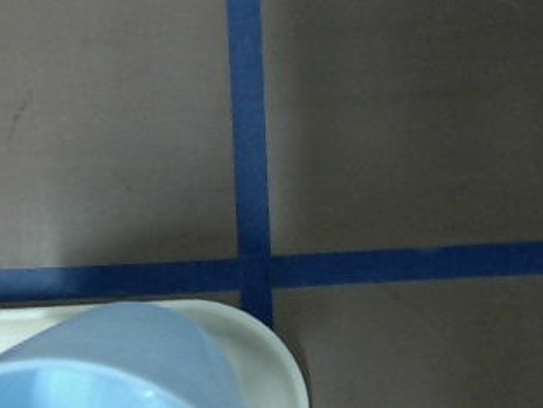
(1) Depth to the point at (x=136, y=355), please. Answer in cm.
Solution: roughly 15.9 centimetres
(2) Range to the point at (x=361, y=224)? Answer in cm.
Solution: roughly 24.7 centimetres
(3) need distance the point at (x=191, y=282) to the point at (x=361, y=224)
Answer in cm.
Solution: roughly 5.5 centimetres
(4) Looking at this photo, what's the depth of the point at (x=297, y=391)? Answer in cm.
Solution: roughly 24.1 centimetres
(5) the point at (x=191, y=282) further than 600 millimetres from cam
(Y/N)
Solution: N
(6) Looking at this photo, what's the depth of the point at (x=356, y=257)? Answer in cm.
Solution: roughly 24.8 centimetres
